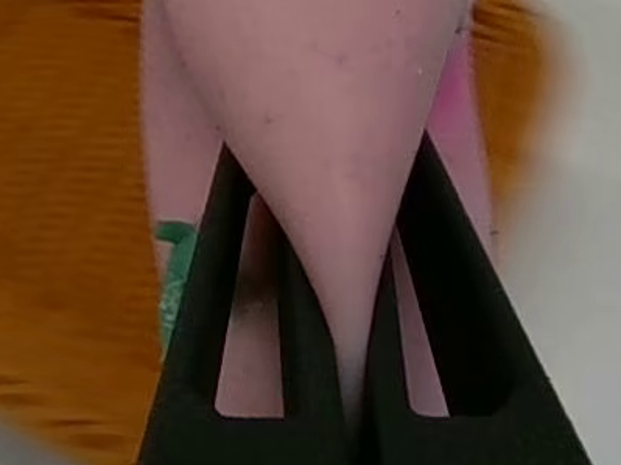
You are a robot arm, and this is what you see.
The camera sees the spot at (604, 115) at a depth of 15.2 in.
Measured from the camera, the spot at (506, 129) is 12.6 in away.
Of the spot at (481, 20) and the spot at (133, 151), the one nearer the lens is the spot at (481, 20).
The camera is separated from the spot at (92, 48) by 16.2 in.
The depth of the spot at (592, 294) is 14.2 in.
